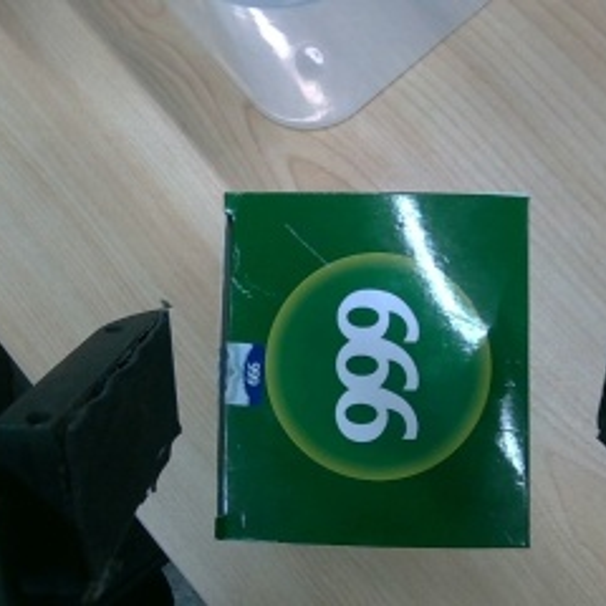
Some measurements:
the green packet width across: 7.2cm
